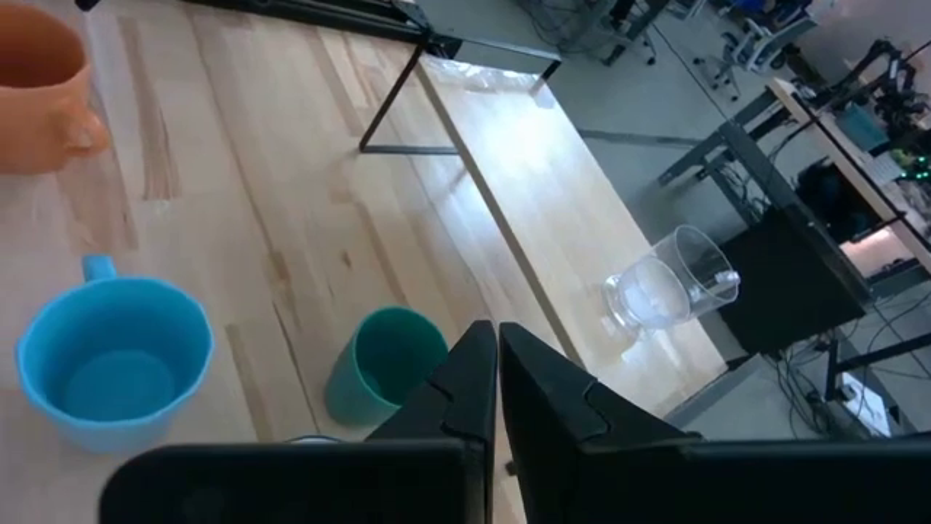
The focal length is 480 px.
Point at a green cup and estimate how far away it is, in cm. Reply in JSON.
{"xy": [396, 350], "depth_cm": 39.2}
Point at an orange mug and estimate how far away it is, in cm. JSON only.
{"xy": [53, 130], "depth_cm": 34.4}
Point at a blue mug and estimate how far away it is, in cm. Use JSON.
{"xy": [114, 348], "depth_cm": 32.1}
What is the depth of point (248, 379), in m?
0.375
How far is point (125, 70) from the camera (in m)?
0.458
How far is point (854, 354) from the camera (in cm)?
283.1
